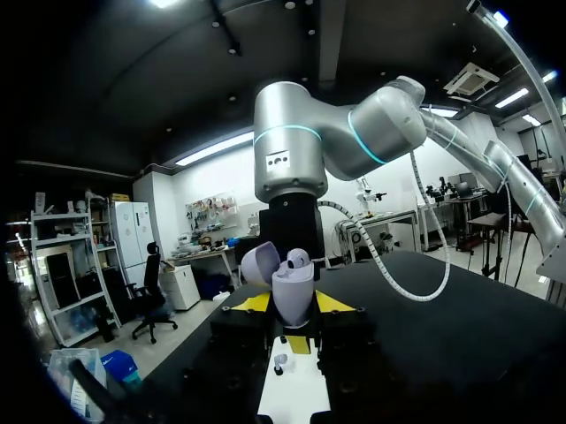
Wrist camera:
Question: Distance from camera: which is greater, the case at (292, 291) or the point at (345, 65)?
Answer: point at (345, 65)

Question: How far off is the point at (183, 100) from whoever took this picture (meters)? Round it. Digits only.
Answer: 2.2

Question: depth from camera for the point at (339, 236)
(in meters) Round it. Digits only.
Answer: 2.8

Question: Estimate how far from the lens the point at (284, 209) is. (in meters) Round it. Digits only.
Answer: 0.2

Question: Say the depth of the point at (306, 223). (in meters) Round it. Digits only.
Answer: 0.2

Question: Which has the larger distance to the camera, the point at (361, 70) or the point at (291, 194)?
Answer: point at (361, 70)

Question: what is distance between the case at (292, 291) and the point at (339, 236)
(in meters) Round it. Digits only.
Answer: 2.8

